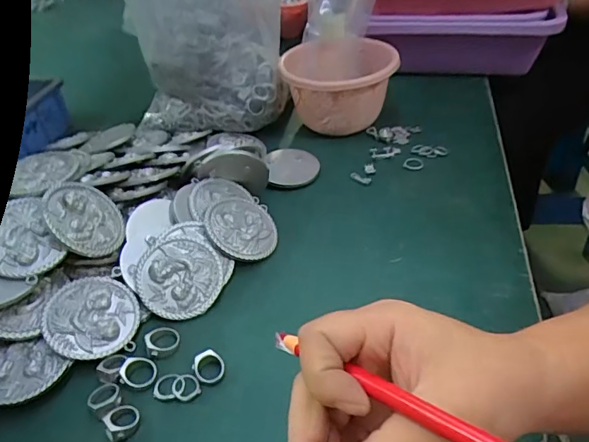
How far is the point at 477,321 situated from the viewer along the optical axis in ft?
1.261

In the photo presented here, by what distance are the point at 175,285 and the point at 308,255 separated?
0.417 ft

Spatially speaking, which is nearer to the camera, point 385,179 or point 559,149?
point 385,179

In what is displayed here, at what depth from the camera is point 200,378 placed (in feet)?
1.202

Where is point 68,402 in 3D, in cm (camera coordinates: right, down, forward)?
(-17.2, 13.8, 36.3)

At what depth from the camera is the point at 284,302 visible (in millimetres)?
415

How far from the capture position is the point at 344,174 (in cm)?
56.6

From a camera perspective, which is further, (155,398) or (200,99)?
(200,99)

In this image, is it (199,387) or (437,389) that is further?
(199,387)

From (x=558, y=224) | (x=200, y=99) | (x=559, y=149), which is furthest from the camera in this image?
(x=558, y=224)

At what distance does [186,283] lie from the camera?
16.63 inches

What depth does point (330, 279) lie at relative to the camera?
42.9cm

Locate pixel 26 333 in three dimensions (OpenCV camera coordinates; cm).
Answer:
(-21.3, 8.9, 38.0)

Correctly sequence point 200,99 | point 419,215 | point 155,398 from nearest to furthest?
point 155,398, point 419,215, point 200,99

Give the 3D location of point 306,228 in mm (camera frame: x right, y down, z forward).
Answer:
(13, 8, 498)

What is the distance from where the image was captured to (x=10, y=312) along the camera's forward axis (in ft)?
1.263

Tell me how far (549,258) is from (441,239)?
992 millimetres

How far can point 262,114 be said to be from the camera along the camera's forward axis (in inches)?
23.86

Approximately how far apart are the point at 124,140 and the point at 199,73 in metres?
0.123

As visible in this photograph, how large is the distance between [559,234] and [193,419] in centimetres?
124.0

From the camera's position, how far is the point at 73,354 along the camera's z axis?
0.376 m

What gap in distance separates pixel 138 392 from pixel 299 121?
1.391ft

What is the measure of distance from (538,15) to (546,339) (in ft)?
1.774
